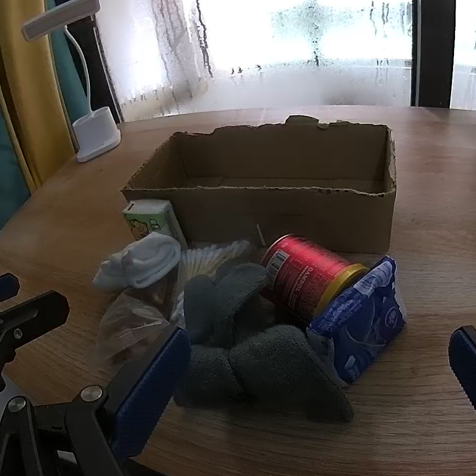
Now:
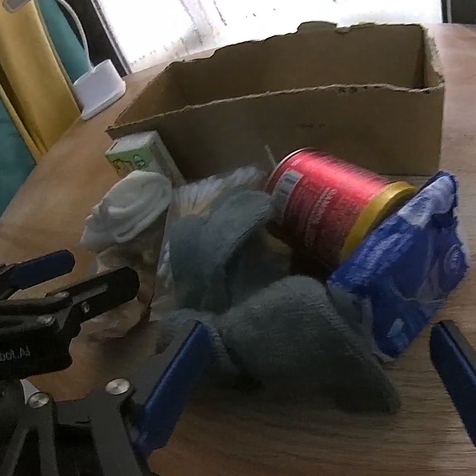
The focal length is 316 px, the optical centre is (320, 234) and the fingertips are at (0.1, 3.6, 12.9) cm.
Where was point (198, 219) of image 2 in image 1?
[207, 279]
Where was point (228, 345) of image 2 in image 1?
[235, 370]
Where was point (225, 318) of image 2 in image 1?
[233, 351]
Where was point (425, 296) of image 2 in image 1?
[370, 341]
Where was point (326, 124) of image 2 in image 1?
[305, 214]
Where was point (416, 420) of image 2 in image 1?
[365, 427]
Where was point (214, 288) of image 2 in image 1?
[223, 331]
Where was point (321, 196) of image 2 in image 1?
[302, 272]
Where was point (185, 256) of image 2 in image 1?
[198, 306]
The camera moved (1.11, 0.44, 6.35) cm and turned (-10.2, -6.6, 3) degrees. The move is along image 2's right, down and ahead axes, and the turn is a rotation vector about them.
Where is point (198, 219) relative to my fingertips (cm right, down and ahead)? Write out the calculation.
In image 1: (207, 279)
Lens distortion: small
With the camera's turn undone = (207, 279) rotated by (10.2, 6.6, -3) degrees = (249, 227)
Shift in x = 249 − 198 = 51 px
Pixels from centre = 249 − 320 = -71 px
Depth = (focal length × move right − pixels from centre × move ahead) ÷ shift = (316 × 1.11 − (-71) × 6.35) ÷ 51 = (350.76 − (-450.85)) ÷ 51 = 801.61 ÷ 51 = 15.7 cm
Right of the camera ≈ -6.4 cm
Down from the camera ≈ -0.8 cm
Offset = (right, down, depth) − fingertips = (-6.4, -0.8, 15.7) − (0.1, 3.6, 12.9) = (-6.5, -4.4, 2.8) cm
Is that point where the fingertips would close? no
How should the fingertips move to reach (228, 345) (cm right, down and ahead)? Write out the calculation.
In image 1: (235, 370)
Lens distortion: noticeable, but triangulation still works here
With the camera's turn undone = (235, 370) rotated by (10.2, 6.6, -3) degrees = (282, 308)
Shift in x = 282 − 228 = 54 px
Pixels from centre = 282 − 320 = -38 px
Depth = (focal length × move right − pixels from centre × move ahead) ÷ shift = (316 × 1.11 − (-38) × 6.35) ÷ 54 = (350.76 − (-241.3)) ÷ 54 = 592.06 ÷ 54 = 11.0 cm
Right of the camera ≈ -3.5 cm
Down from the camera ≈ 4.2 cm
Offset = (right, down, depth) − fingertips = (-3.5, 4.2, 11.0) − (0.1, 3.6, 12.9) = (-3.6, 0.6, -1.9) cm
Is that point where the fingertips would close? maybe
